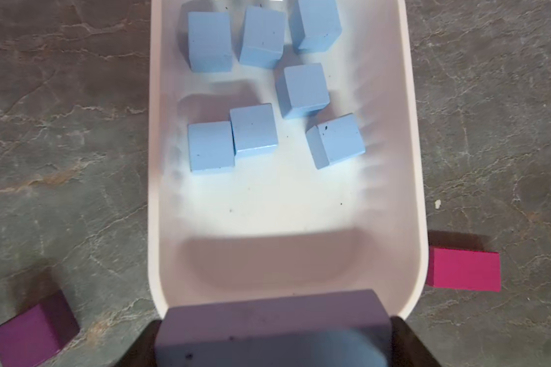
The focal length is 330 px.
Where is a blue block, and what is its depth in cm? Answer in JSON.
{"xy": [254, 120], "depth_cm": 22.7}
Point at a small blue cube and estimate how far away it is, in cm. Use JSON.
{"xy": [336, 142], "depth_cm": 23.7}
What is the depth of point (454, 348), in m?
0.268
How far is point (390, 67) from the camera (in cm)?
22.9
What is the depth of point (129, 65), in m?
0.249
